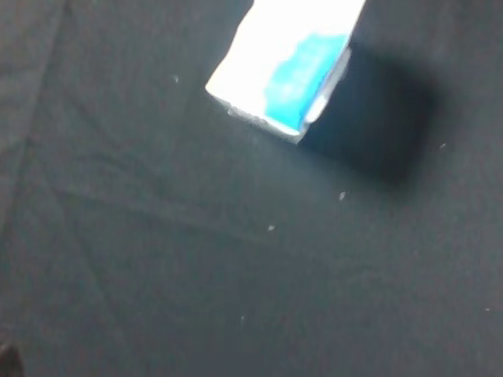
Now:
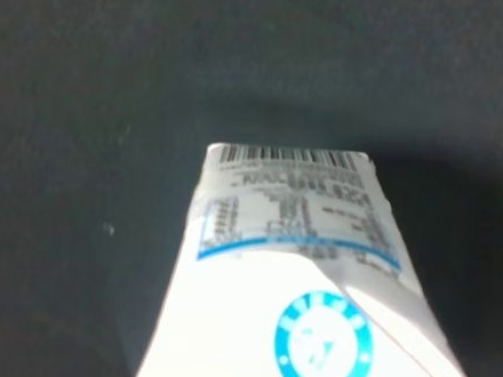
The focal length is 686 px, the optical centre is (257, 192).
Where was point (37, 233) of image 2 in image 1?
[127, 72]
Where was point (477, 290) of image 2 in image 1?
[419, 149]
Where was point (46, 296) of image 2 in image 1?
[124, 118]
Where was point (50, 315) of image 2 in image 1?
[124, 133]
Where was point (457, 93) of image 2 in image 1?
[415, 10]
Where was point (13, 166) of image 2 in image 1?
[122, 23]
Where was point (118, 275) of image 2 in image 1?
[176, 109]
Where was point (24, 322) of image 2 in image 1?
[105, 135]
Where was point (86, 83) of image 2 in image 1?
out of view
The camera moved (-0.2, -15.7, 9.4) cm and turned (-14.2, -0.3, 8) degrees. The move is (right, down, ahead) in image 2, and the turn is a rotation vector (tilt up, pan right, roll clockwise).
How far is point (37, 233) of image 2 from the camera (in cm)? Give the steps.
Same point in image 1: (127, 72)
Lens distortion: small
Without the rotation = (127, 72) rotated by (14.2, 0.3, -8) degrees = (92, -93)
Parallax in y = -93 - 233 = -326 px
Pixels from centre = -93 - 192 = -285 px
Depth = (focal length * move down - pixels from centre * move ahead) / parallax = (686 * (-15.7) - (-285) * 9.4) / (-326) = (-10770.2 - (-2679)) / (-326) = -8091.2 / (-326) = 24.8 cm
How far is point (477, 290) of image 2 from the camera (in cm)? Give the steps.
Same point in image 1: (419, 149)
Lens distortion: small
Without the rotation = (419, 149) rotated by (14.2, 0.3, -8) degrees = (411, -52)
Parallax in y = -52 - 290 = -342 px
Pixels from centre = -52 - 192 = -244 px
Depth = (focal length * move down - pixels from centre * move ahead) / parallax = (686 * (-15.7) - (-244) * 9.4) / (-342) = (-10770.2 - (-2293.6)) / (-342) = -8476.6 / (-342) = 24.8 cm
